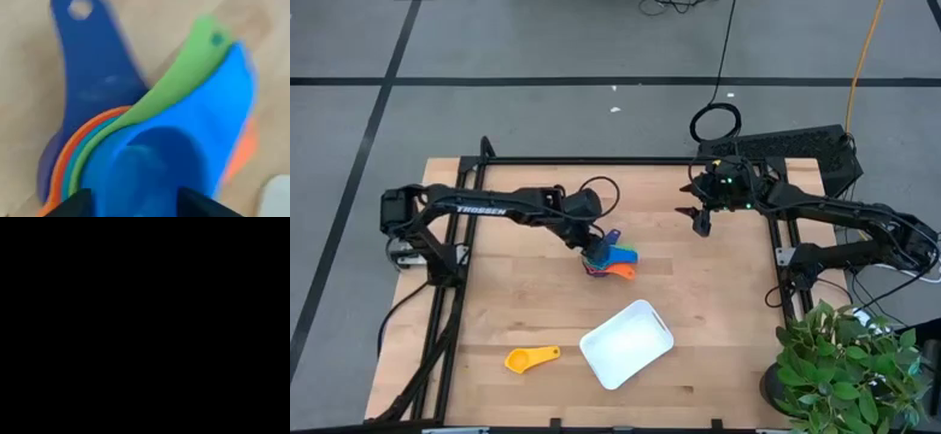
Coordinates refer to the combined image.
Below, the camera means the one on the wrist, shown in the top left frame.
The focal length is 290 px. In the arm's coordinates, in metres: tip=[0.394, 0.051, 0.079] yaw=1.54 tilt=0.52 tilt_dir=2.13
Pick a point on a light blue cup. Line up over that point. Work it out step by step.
Light blue cup: pixel (149, 184)
Where the gripper would land: (110, 191)
Offset right in the image ~ 0.019 m
Offset up in the image ~ 0.002 m
Image right, in the arm's axes = (cos(yaw), sin(yaw)) = (cos(1.54), sin(1.54)) = (0.031, 1.000)
Image up, in the arm's axes = (-sin(yaw), cos(yaw)) = (-1.000, 0.031)
Move = offset right * image right + offset up * image up = 0.019 * (0.031, 1.000) + 0.002 * (-1.000, 0.031) = (-0.001, 0.019) m
Target = tip + move = (0.394, 0.051) + (-0.001, 0.019) = (0.393, 0.070) m
Length of the move = sqrt((-0.001)**2 + 0.019**2) = 0.019 m
Lined up already (within 0.02 m)? 0.019 < 0.02, so yes
